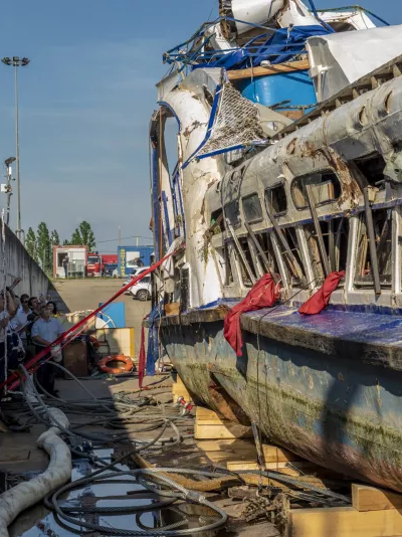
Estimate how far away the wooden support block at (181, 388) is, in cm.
1313.3
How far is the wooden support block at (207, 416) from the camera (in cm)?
1004.7
